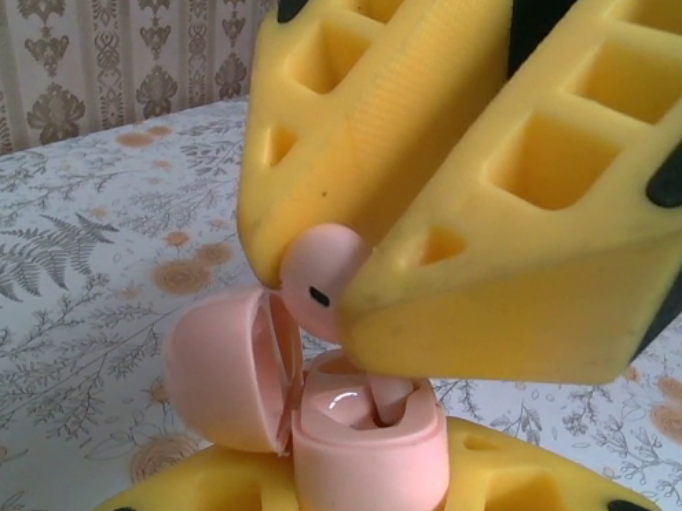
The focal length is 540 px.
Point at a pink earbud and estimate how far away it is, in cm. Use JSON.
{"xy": [318, 279], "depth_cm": 6.7}
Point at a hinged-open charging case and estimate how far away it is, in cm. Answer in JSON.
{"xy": [370, 456], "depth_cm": 6.0}
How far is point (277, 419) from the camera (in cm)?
6.6
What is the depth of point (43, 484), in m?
0.277
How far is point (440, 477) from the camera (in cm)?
6.4
